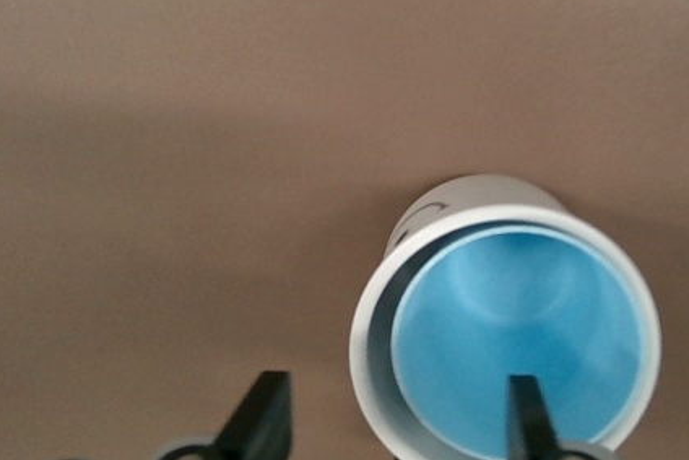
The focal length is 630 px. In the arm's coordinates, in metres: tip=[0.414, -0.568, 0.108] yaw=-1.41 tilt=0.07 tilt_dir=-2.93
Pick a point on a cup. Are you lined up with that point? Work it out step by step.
Cup: pixel (514, 338)
Going straight down, the gripper lands at: (403, 368)
Error right in the picture ≈ 0.041 m
Error up in the picture ≈ -0.014 m, ignoring height (the point only appears above the landing spot because of the viewpoint)
Picture right, in the arm's axes = (cos(yaw), sin(yaw)) = (cos(-1.41), sin(-1.41)) = (0.160, -0.987)
Picture up, in the arm's axes = (-sin(yaw), cos(yaw)) = (0.987, 0.160)
Move = error right · picture right + error up · picture up = 0.041 · (0.160, -0.987) + (-0.014) · (0.987, 0.160) = (-0.007, -0.043) m
Goal = tip + move = (0.414, -0.568) + (-0.007, -0.043) = (0.407, -0.611) m
Distance to move = √((-0.007)² + (-0.043)²) = 0.044 m
Lined up (within 0.02 m)? 0.044 ≥ 0.02, so no
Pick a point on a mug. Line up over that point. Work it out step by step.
Mug: pixel (402, 412)
Going straight down, the gripper lands at: (403, 368)
Error right in the picture ≈ -0.001 m
Error up in the picture ≈ -0.012 m
Picture right, in the arm's axes = (cos(yaw), sin(yaw)) = (cos(-1.41), sin(-1.41)) = (0.160, -0.987)
Picture up, in the arm's axes = (-sin(yaw), cos(yaw)) = (0.987, 0.160)
Move = error right · picture right + error up · picture up = -0.001 · (0.160, -0.987) + (-0.012) · (0.987, 0.160) = (-0.012, -0.001) m
Goal = tip + move = (0.414, -0.568) + (-0.012, -0.001) = (0.402, -0.569) m
Distance to move = √((-0.012)² + (-0.001)²) = 0.012 m
Lined up before moving (within 0.02 m)? 0.012 < 0.02, so yes
